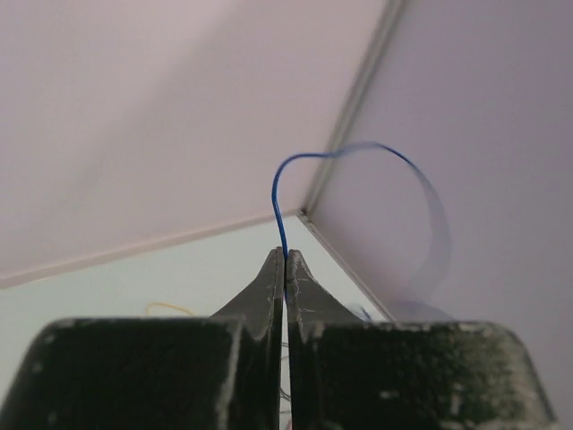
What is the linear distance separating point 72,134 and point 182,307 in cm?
34.9

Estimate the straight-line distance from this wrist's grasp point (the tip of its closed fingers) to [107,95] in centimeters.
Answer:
48.7

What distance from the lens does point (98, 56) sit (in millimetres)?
468

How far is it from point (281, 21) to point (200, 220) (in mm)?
448

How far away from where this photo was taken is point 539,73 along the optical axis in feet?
1.793

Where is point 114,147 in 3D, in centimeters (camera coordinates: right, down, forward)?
(-28.7, -11.5, 56.7)

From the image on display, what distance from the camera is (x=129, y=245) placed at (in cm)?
72.4

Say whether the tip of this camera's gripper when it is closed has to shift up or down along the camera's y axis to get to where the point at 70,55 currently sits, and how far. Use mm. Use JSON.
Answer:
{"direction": "up", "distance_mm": 227}

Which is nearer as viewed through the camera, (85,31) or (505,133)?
(85,31)

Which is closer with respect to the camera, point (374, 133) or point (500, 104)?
point (500, 104)

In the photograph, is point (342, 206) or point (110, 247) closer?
point (110, 247)

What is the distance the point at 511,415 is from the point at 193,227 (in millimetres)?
818

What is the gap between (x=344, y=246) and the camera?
967 mm

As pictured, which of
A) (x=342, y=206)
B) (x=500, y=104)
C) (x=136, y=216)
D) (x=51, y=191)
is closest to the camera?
(x=51, y=191)

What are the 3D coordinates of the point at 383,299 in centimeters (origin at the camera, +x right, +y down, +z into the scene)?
(23.3, 20.3, 86.7)

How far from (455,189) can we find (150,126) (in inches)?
22.80

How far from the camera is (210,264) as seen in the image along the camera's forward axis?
2.484 ft

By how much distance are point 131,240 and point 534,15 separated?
815 mm

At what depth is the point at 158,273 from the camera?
702mm

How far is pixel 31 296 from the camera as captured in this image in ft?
1.945

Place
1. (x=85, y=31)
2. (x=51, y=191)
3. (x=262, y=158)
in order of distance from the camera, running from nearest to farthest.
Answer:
(x=85, y=31), (x=51, y=191), (x=262, y=158)

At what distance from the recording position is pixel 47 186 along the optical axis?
54.6 cm

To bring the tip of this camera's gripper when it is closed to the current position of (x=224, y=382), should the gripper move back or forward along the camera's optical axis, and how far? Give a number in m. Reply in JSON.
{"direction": "back", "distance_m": 0.115}

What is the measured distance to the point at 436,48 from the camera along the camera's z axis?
661 millimetres

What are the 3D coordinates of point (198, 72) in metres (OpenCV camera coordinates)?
(-0.148, -0.236, 0.565)

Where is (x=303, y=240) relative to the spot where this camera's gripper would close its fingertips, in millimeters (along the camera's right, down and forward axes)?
(37, 41, 758)

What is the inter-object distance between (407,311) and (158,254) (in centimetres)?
59.3
